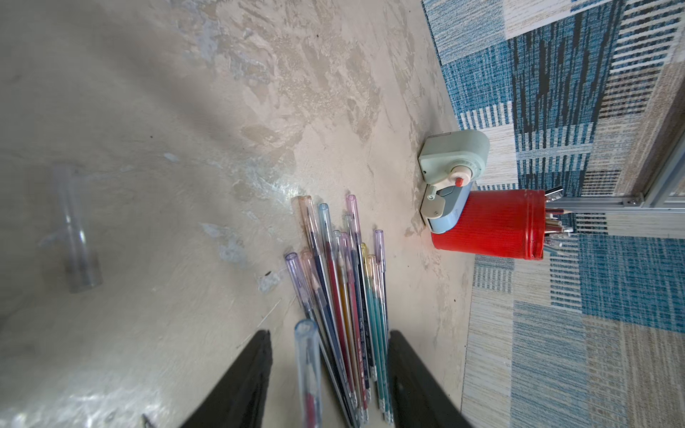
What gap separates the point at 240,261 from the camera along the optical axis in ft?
0.50

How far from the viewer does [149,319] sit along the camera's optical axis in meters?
0.12

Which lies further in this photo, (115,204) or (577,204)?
(577,204)

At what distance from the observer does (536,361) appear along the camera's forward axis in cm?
62.9

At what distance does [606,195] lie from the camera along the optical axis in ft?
2.17

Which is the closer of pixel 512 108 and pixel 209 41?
pixel 209 41

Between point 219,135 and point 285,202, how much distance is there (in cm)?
6.1

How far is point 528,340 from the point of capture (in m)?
0.65

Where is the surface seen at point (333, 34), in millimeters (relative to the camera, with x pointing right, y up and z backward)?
(2, 151, -223)

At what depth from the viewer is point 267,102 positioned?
168 mm

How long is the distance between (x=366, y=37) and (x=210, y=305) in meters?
0.29

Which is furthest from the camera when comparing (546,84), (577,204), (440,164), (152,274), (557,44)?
(577,204)

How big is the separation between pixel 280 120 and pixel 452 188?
0.29 m

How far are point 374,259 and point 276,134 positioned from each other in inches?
6.46

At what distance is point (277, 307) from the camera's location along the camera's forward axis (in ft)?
0.57

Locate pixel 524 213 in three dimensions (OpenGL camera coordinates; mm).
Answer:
(278, -8, -344)

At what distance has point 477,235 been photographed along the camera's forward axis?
0.38 m

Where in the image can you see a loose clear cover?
[76, 237]
